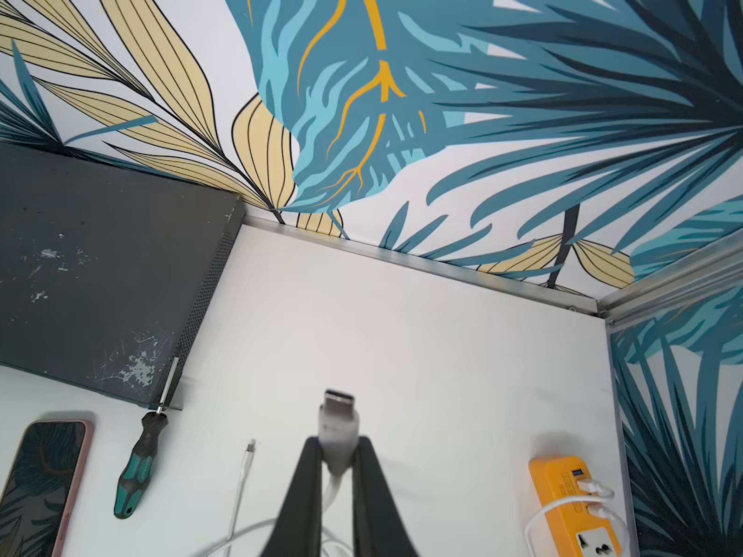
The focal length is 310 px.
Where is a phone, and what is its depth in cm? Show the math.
Location: (32, 515)
Endpoints: (7, 481), (73, 499)
Span in pixels = sqrt((73 - 7)**2 + (499 - 481)**2) = 68 px
Physical span ~ 7.8 cm
Depth = focal length * physical span / span in pixels = 310 * 7.8 / 68 = 35.6 cm
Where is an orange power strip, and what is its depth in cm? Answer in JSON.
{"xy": [583, 534], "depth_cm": 32.4}
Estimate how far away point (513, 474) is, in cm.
37.4
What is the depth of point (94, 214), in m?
0.45
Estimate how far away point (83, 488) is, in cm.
35.2
